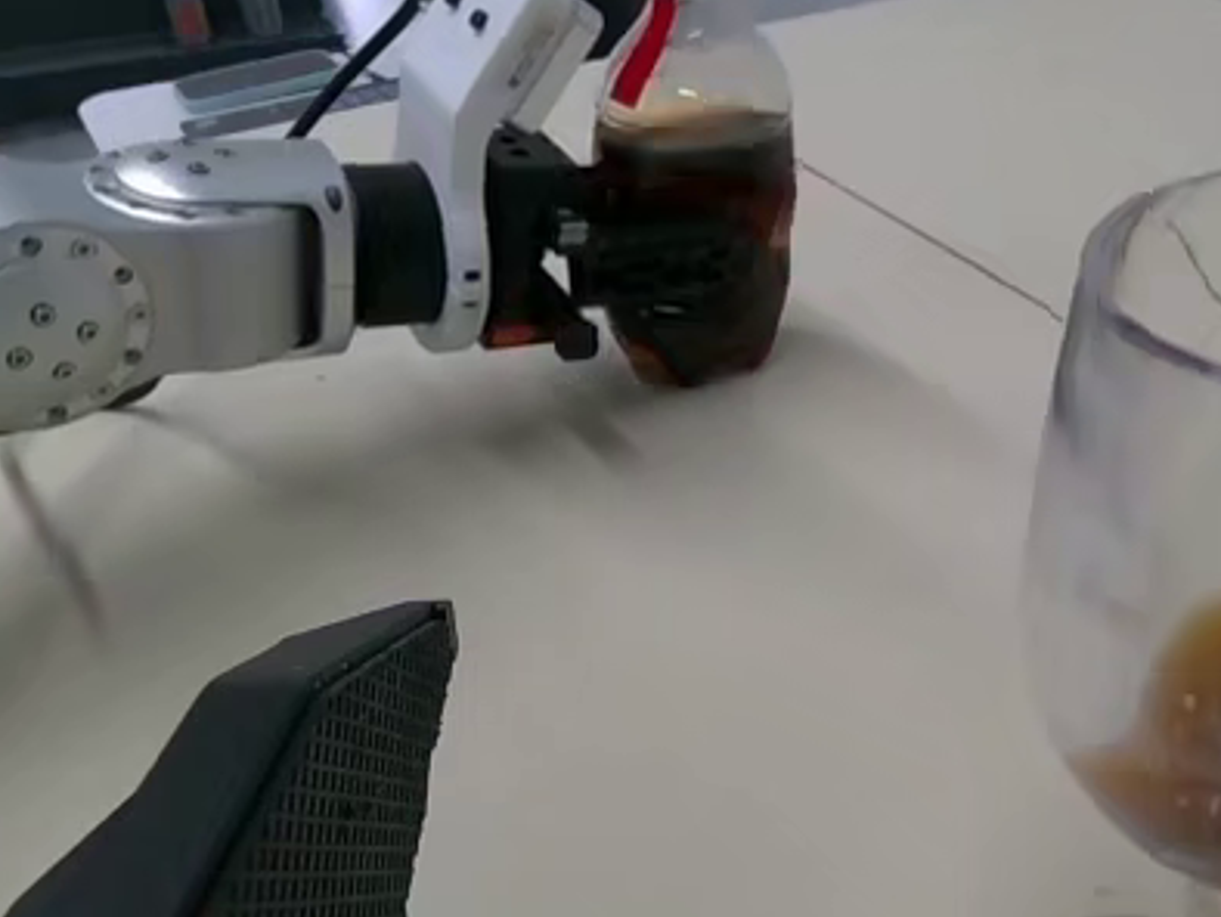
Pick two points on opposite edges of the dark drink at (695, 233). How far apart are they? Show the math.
True size: about 9.7 cm
Opposite edges: (695, 113), (695, 382)
Size in pixels = 382 - 113 = 269 px
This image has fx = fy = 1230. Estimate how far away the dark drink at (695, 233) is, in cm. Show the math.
Distance = focal length * true size / size in pixels = 1230 * 9.7 / 269 = 44.4 cm
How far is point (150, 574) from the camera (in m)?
0.388
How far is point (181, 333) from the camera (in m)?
0.349
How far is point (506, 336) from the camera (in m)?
0.409
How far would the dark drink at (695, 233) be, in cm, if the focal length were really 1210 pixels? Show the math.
Distance = focal length * true size / size in pixels = 1210 * 9.7 / 269 = 43.6 cm
